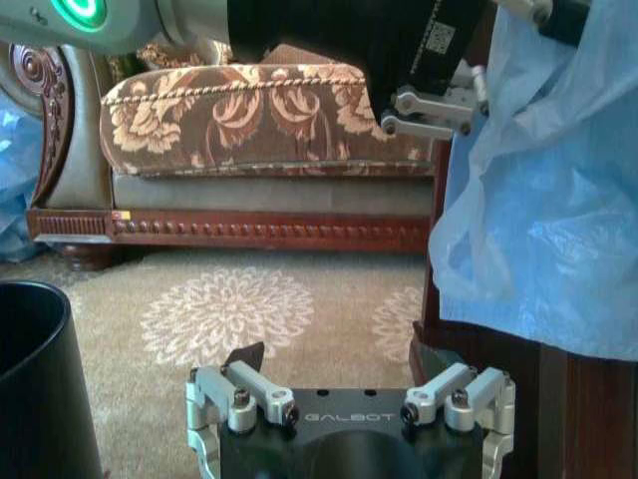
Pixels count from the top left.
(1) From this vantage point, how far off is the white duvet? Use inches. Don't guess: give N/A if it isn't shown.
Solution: N/A
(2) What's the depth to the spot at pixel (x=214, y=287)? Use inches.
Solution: About 37.8 inches
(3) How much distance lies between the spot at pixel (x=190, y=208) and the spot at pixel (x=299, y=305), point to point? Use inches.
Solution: About 16.1 inches
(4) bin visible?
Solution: Yes
